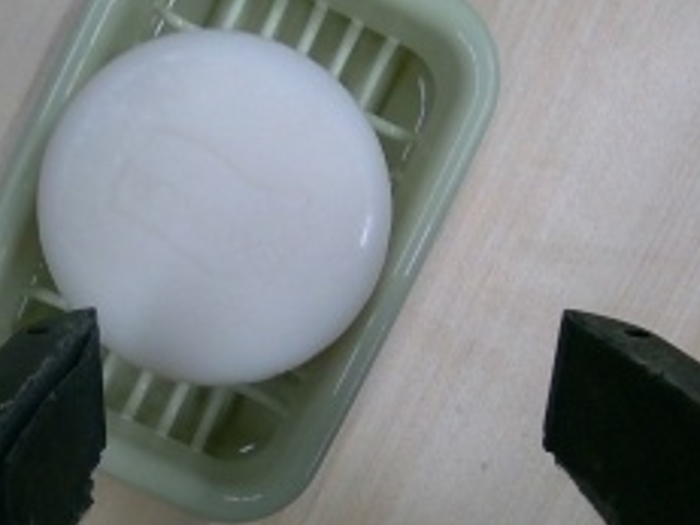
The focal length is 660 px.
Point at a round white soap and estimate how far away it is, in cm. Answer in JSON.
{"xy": [213, 192], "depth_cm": 11.5}
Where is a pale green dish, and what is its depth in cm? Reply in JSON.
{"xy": [219, 447], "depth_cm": 15.7}
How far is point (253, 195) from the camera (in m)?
0.12
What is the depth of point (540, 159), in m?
0.17
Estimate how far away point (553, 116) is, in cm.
16.6
